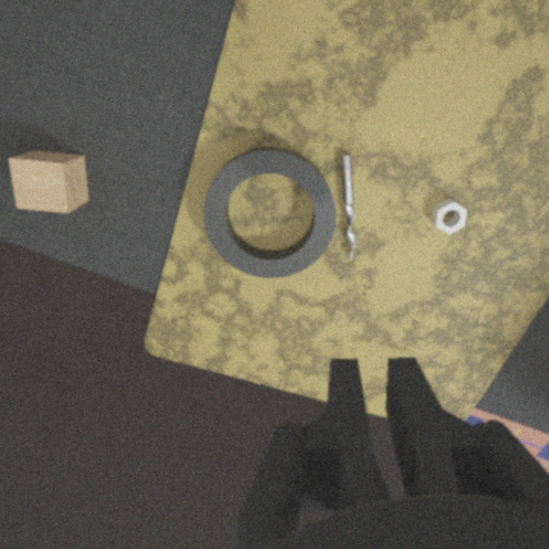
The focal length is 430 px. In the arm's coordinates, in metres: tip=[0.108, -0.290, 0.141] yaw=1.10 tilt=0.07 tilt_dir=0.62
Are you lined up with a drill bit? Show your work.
Drill bit: pixel (348, 200)
Where the gripper would land: (318, 199)
Offset right in the image ≈ 0.026 m
Offset up in the image ≈ -0.006 m
Image right, in the arm's axes = (cos(yaw), sin(yaw)) = (cos(1.10), sin(1.10)) = (0.454, 0.891)
Image up, in the arm's axes = (-sin(yaw), cos(yaw)) = (-0.891, 0.454)
Move = offset right * image right + offset up * image up = 0.026 * (0.454, 0.891) + (-0.006) * (-0.891, 0.454) = (0.017, 0.020) m
Goal = tip + move = (0.108, -0.290) + (0.017, 0.020) = (0.125, -0.270) m
Distance to move = sqrt(0.017^2 + 0.020^2) = 0.026 m
Lined up (within 0.02 m)? 0.026 >= 0.02, so no
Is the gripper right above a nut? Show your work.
Nut: pixel (455, 221)
Where the gripper would land: (318, 199)
Offset right in the image ≈ 0.125 m
Offset up in the image ≈ -0.030 m
Image right, in the arm's axes = (cos(yaw), sin(yaw)) = (cos(1.10), sin(1.10)) = (0.454, 0.891)
Image up, in the arm's axes = (-sin(yaw), cos(yaw)) = (-0.891, 0.454)
Move = offset right * image right + offset up * image up = 0.125 * (0.454, 0.891) + (-0.030) * (-0.891, 0.454) = (0.083, 0.098) m
Goal = tip + move = (0.108, -0.290) + (0.083, 0.098) = (0.191, -0.192) m
Distance to move = sqrt(0.083^2 + 0.098^2) = 0.128 m
Lined up (within 0.02 m)? 0.128 >= 0.02, so no
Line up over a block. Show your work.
Block: pixel (49, 180)
Where the gripper would land: (318, 199)
Offset right in the image ≈ -0.209 m
Offset up in the image ≈ 0.026 m
Image right, in the arm's axes = (cos(yaw), sin(yaw)) = (cos(1.10), sin(1.10)) = (0.454, 0.891)
Image up, in the arm's axes = (-sin(yaw), cos(yaw)) = (-0.891, 0.454)
Move = offset right * image right + offset up * image up = -0.209 * (0.454, 0.891) + 0.026 * (-0.891, 0.454) = (-0.118, -0.174) m
Goal = tip + move = (0.108, -0.290) + (-0.118, -0.174) = (-0.010, -0.464) m
Distance to move = sqrt((-0.118)^2 + (-0.174)^2) = 0.210 m
Lined up to begin with (within 0.02 m)? 0.210 >= 0.02, so no
